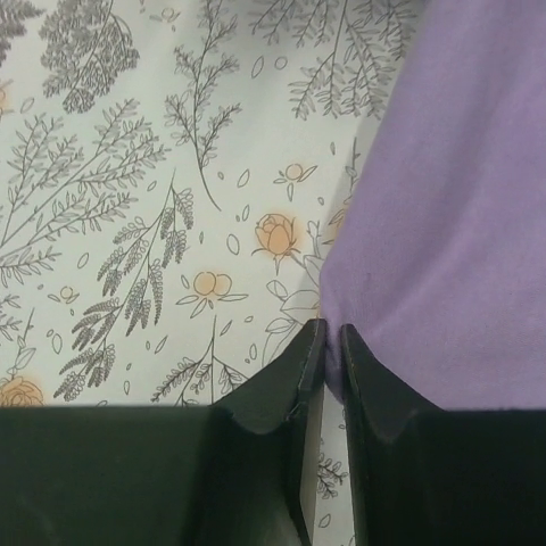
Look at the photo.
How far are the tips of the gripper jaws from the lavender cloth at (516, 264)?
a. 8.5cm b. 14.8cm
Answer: a. 8.5cm
